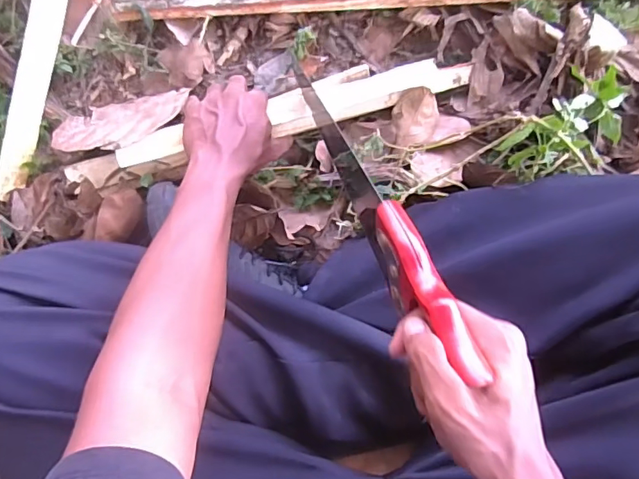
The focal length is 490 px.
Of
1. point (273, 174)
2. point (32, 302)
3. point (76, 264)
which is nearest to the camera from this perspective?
point (32, 302)

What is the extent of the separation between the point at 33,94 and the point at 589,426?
0.627m

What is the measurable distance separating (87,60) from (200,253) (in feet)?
1.155

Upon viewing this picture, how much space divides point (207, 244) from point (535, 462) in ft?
0.847

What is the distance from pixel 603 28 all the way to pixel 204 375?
0.519 meters

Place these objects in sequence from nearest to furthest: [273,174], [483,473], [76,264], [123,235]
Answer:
[483,473] < [76,264] < [123,235] < [273,174]

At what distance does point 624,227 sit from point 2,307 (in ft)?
1.538

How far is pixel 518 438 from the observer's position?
272 mm

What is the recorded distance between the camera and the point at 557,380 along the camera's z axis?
1.323 feet

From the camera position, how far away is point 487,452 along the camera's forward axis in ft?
0.877

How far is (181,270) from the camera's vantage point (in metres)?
0.347

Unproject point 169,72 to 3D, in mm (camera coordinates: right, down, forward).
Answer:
(-176, -196, 572)

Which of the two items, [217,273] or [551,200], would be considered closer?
[217,273]

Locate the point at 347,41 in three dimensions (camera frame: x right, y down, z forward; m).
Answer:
(0.033, -0.244, 0.610)

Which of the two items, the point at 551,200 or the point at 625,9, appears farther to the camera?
the point at 625,9

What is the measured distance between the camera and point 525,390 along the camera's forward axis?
0.915ft

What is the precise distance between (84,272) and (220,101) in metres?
0.222

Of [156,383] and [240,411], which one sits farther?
[240,411]

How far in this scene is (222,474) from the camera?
0.393 metres

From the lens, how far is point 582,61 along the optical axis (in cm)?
53.2

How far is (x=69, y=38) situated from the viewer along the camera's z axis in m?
0.559

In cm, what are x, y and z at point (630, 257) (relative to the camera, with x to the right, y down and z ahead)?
(23.6, 1.3, 38.7)

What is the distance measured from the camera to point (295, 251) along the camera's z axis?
55.8cm
